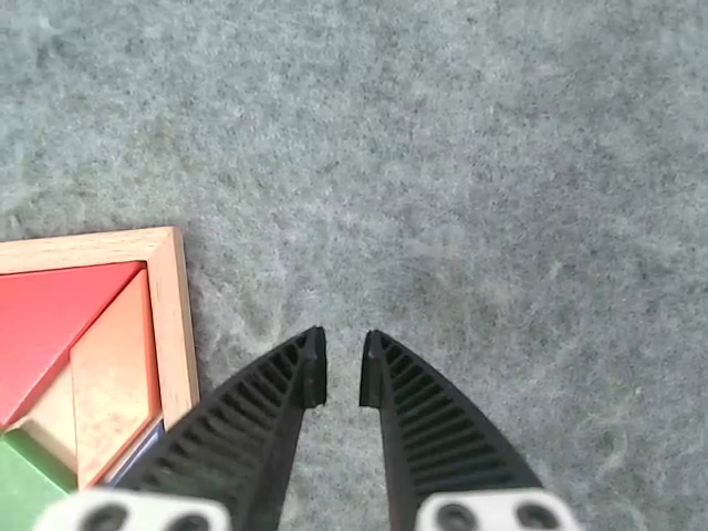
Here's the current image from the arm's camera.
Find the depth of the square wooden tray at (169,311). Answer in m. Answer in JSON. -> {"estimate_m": 0.163}
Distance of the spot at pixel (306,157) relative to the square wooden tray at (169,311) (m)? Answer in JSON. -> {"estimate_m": 0.070}
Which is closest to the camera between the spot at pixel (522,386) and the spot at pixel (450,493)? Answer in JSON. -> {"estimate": "spot at pixel (450,493)"}
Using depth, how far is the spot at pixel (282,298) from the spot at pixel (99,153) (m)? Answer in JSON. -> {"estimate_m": 0.080}
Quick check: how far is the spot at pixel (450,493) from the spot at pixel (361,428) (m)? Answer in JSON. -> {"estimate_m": 0.099}
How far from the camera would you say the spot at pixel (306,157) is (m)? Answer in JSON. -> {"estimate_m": 0.176}
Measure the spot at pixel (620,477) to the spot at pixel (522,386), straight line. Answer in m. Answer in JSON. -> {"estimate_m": 0.047}
